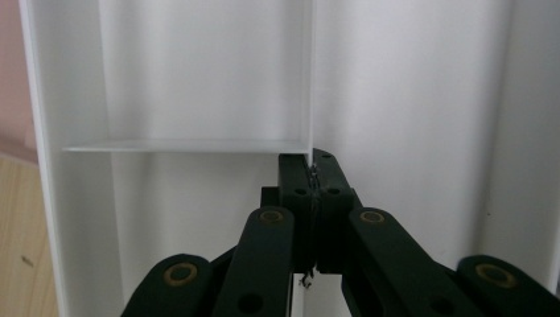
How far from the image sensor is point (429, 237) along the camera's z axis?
0.185 meters

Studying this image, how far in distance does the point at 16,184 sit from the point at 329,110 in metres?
0.312

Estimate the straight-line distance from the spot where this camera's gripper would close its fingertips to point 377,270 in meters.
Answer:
0.056

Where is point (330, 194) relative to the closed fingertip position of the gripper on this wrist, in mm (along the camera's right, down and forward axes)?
(6, 3, -27)

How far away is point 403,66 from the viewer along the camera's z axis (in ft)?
0.572

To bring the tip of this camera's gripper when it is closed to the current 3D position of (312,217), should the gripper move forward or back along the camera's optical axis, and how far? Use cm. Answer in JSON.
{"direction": "back", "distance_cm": 2.5}

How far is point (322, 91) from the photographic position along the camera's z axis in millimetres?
176

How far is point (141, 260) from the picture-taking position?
0.626ft

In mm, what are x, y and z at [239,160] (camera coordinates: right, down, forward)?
(-25, 1, 181)

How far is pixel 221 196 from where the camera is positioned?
18.4cm

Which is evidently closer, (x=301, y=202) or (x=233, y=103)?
(x=301, y=202)

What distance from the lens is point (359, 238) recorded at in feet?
0.231

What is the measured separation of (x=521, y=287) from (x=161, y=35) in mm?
199

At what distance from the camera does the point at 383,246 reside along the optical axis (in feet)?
0.217

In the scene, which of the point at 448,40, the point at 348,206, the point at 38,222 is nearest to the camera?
the point at 348,206

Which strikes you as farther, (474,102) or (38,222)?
(38,222)

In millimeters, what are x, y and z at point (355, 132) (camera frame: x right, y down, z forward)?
(47, -16, 178)

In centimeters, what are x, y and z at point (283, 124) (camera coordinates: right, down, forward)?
(0.2, -2.1, 18.1)

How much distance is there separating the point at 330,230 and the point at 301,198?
1.3 centimetres

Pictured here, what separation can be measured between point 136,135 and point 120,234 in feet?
0.219

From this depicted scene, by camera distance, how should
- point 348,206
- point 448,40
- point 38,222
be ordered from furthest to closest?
point 38,222, point 448,40, point 348,206

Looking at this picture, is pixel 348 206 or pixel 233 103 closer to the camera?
pixel 348 206

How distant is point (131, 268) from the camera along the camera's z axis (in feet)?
0.628

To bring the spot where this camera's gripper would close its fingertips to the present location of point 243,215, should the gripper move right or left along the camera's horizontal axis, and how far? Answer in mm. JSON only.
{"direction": "left", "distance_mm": 33}

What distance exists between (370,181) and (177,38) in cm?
15.0

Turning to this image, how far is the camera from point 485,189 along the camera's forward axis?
181mm
